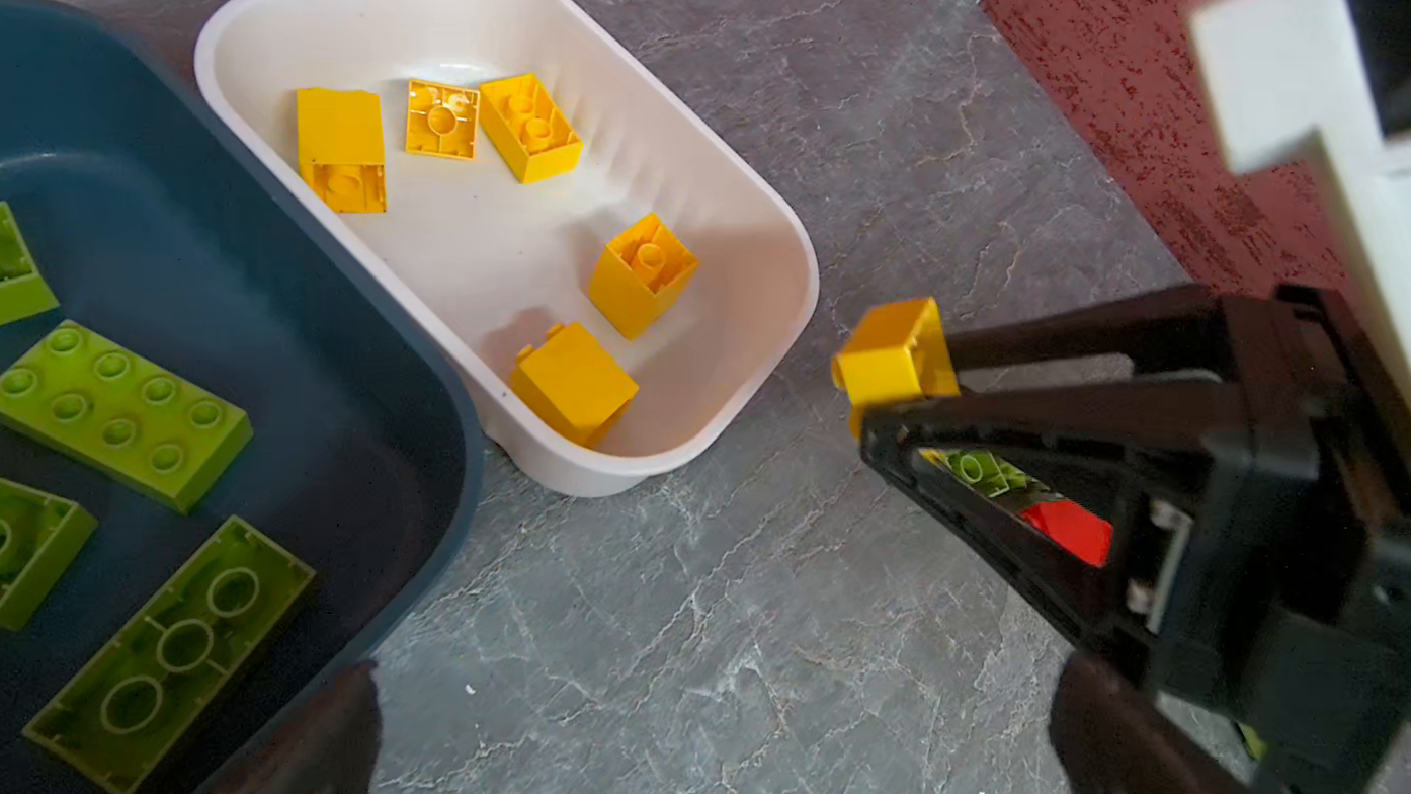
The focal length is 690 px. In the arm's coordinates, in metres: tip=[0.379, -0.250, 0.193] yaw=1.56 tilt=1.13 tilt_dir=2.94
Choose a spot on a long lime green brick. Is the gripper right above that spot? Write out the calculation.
Long lime green brick: at (113, 722)
Where the gripper would land: (516, 783)
Error right in the picture: about -0.111 m
Error up in the picture: about 0.011 m
Picture right, in the arm's axes = (cos(yaw), sin(yaw)) = (cos(1.56), sin(1.56)) = (0.011, 1.000)
Picture up, in the arm's axes = (-sin(yaw), cos(yaw)) = (-1.000, 0.011)
Move = error right * picture right + error up * picture up = -0.111 * (0.011, 1.000) + 0.011 * (-1.000, 0.011) = (-0.012, -0.111) m
Goal = tip + move = (0.379, -0.250) + (-0.012, -0.111) = (0.367, -0.361) m
Length of the move = sqrt((-0.012)^2 + (-0.111)^2) = 0.112 m
Lined up (within 0.02 m)? 0.112 >= 0.02, so no
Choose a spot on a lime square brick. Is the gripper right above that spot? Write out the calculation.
Lime square brick: at (80, 393)
Where the gripper would land: (516, 783)
Error right in the picture: about -0.155 m
Error up in the picture: about 0.094 m
Picture right, in the arm's axes = (cos(yaw), sin(yaw)) = (cos(1.56), sin(1.56)) = (0.011, 1.000)
Picture up, in the arm's axes = (-sin(yaw), cos(yaw)) = (-1.000, 0.011)
Move = error right * picture right + error up * picture up = -0.155 * (0.011, 1.000) + 0.094 * (-1.000, 0.011) = (-0.096, -0.154) m
Goal = tip + move = (0.379, -0.250) + (-0.096, -0.154) = (0.283, -0.404) m
Length of the move = sqrt((-0.096)^2 + (-0.154)^2) = 0.181 m
Lined up (within 0.02 m)? 0.181 >= 0.02, so no
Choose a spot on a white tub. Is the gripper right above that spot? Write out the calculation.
White tub: at (478, 249)
Where the gripper would land: (516, 783)
Error right in the picture: about -0.049 m
Error up in the picture: about 0.195 m
Picture right, in the arm's axes = (cos(yaw), sin(yaw)) = (cos(1.56), sin(1.56)) = (0.011, 1.000)
Picture up, in the arm's axes = (-sin(yaw), cos(yaw)) = (-1.000, 0.011)
Move = error right * picture right + error up * picture up = -0.049 * (0.011, 1.000) + 0.195 * (-1.000, 0.011) = (-0.196, -0.047) m
Goal = tip + move = (0.379, -0.250) + (-0.196, -0.047) = (0.183, -0.297) m
Length of the move = sqrt((-0.196)^2 + (-0.047)^2) = 0.202 m
Lined up (within 0.02 m)? 0.202 >= 0.02, so no
